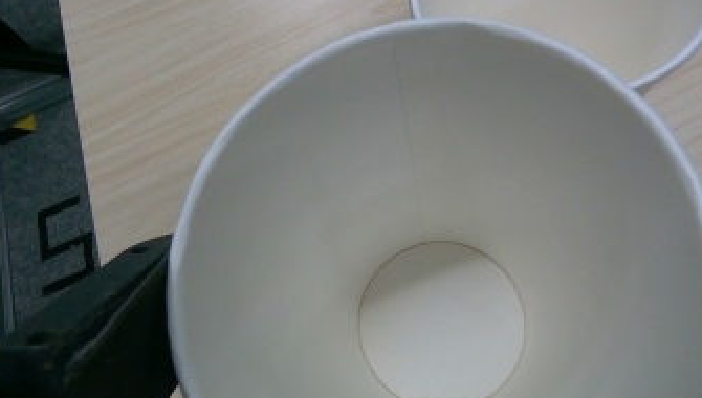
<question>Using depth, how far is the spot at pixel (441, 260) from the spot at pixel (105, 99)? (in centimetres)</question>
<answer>18.7</answer>
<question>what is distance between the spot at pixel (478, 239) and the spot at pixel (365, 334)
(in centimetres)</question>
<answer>5.3</answer>
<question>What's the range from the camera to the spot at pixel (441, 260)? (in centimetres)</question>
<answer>16.7</answer>
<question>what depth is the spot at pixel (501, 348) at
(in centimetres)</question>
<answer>15.0</answer>
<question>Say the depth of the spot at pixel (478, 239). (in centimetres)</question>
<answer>15.5</answer>
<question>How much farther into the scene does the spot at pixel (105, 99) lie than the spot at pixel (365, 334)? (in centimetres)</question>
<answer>7.6</answer>
